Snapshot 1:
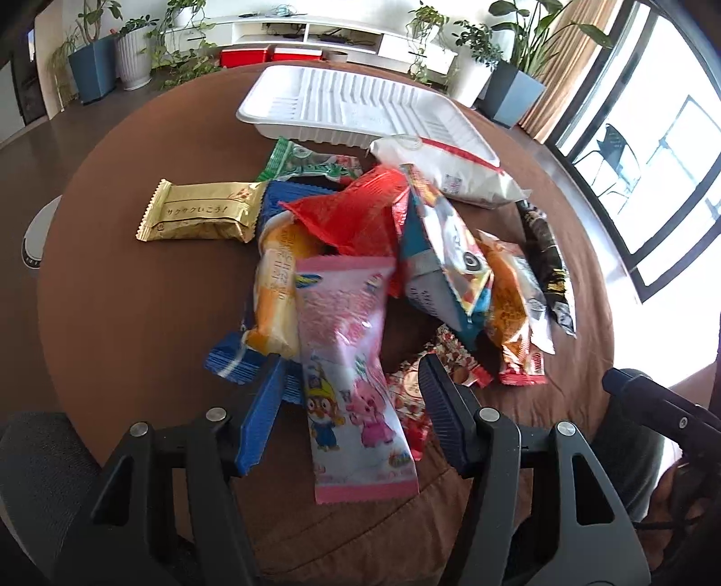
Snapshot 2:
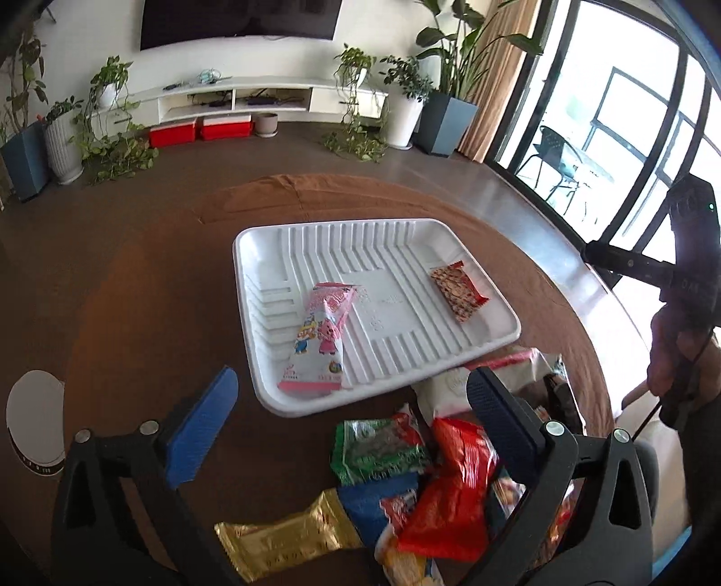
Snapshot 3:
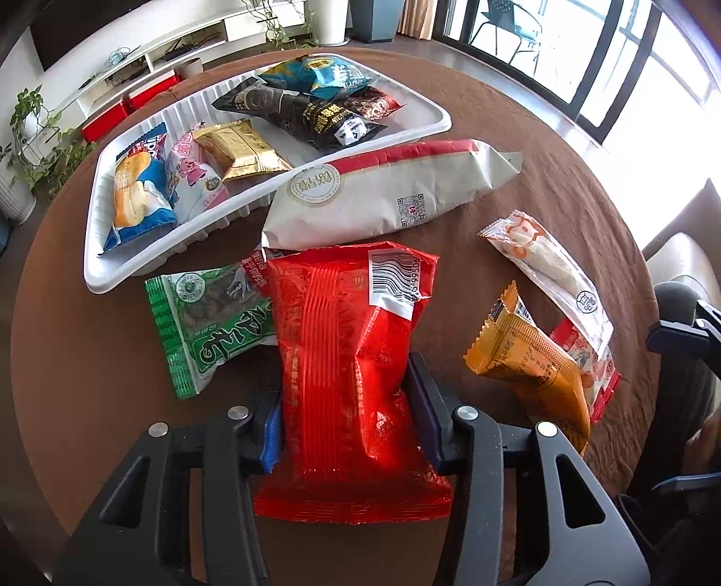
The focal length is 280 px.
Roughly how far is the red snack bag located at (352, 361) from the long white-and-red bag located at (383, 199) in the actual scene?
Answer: 9.4 centimetres
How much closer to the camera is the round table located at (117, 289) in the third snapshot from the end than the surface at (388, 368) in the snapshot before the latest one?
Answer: 8.8 centimetres
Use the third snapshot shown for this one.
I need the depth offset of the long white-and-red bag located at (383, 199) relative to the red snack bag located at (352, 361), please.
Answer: 5.8 centimetres
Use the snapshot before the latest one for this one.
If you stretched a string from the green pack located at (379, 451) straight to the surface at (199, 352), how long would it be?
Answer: 18.2 centimetres
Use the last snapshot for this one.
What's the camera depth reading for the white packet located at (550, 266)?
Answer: 14.0 centimetres
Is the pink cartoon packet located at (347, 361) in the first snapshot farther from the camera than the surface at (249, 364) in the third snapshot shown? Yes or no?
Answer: no
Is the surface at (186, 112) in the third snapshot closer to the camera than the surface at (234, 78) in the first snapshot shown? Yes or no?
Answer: yes
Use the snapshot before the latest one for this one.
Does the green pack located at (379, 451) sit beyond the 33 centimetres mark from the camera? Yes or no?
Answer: no
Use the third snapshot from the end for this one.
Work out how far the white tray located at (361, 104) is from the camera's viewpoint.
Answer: 36.4 centimetres
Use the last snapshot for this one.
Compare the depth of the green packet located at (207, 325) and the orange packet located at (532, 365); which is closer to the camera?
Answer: the orange packet
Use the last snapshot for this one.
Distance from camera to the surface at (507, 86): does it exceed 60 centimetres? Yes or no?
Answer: yes
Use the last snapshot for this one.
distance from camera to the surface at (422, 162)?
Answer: 14.5 centimetres
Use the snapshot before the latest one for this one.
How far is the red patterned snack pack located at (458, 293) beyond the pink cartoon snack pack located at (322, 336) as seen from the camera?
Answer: 6.5 centimetres
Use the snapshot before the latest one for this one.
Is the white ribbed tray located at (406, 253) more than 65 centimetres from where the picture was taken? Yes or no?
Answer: no
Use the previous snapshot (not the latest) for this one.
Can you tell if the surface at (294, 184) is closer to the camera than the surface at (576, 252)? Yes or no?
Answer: yes
